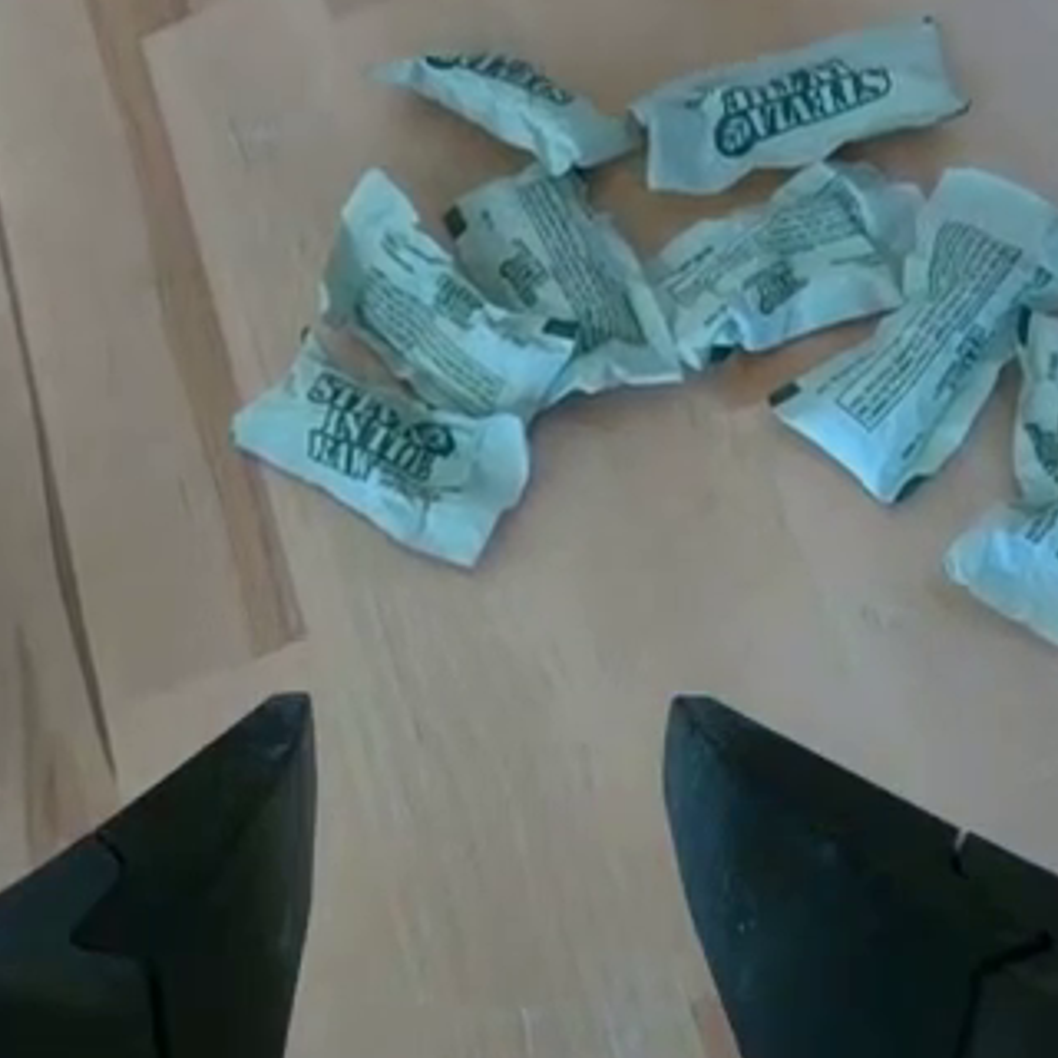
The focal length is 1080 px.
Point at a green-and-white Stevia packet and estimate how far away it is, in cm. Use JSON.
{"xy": [765, 114], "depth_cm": 20.1}
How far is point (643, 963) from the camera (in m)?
0.17
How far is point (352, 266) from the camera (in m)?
0.21
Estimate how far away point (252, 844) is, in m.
0.08
